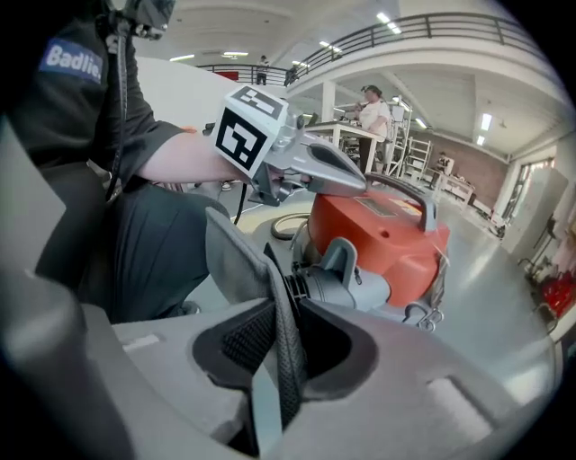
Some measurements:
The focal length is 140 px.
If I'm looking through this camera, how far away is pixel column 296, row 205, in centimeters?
118 cm
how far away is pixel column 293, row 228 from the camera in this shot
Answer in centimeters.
88 cm
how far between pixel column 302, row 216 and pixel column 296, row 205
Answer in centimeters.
23 cm
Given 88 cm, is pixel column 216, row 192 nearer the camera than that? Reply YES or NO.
NO
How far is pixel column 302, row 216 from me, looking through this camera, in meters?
0.99 m
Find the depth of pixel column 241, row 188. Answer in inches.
63 in
